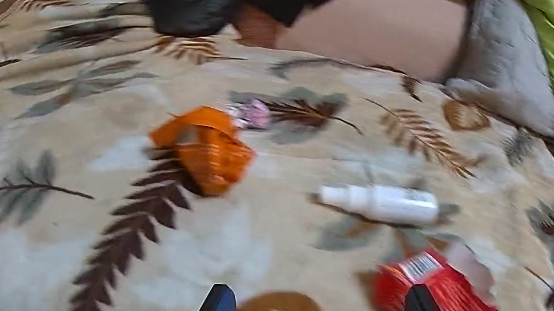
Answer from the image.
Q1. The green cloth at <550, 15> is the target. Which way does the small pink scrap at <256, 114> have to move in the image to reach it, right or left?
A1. Right

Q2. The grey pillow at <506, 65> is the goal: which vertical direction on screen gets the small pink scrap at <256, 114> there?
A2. Up

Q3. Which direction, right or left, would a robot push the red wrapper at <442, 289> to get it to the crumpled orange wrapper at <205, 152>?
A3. Left

